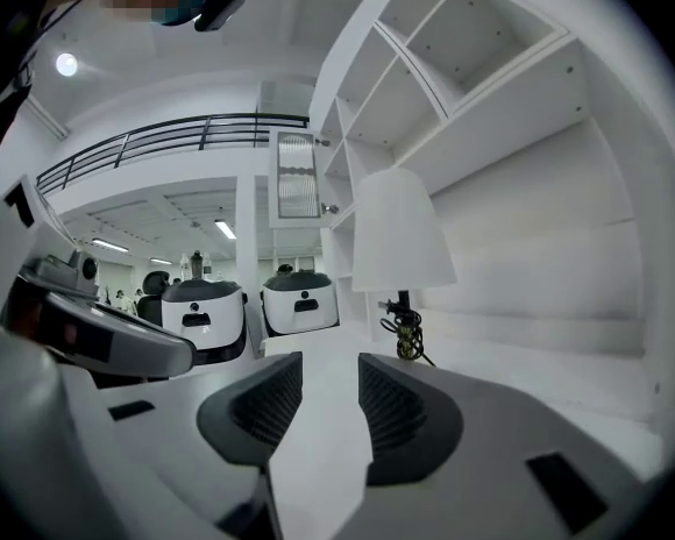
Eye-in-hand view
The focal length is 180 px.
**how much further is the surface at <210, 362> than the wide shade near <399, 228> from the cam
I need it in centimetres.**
60.4 cm

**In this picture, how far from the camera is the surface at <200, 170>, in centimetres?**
160.8 cm

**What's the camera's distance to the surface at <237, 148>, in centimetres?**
177.4 cm

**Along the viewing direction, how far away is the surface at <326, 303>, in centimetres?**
126.1 cm

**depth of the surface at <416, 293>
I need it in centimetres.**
68.9 cm

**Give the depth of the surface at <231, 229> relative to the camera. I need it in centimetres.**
326.6 cm

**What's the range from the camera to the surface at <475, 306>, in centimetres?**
47.1 cm

